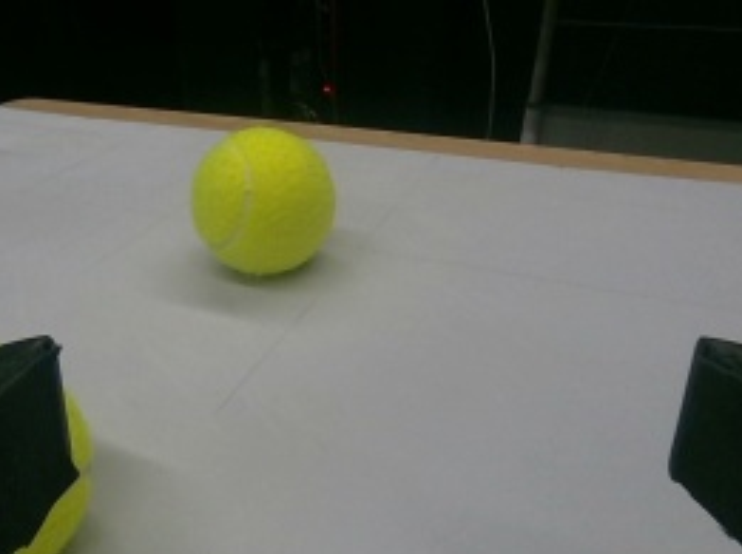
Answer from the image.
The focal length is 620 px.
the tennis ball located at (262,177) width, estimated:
60 millimetres
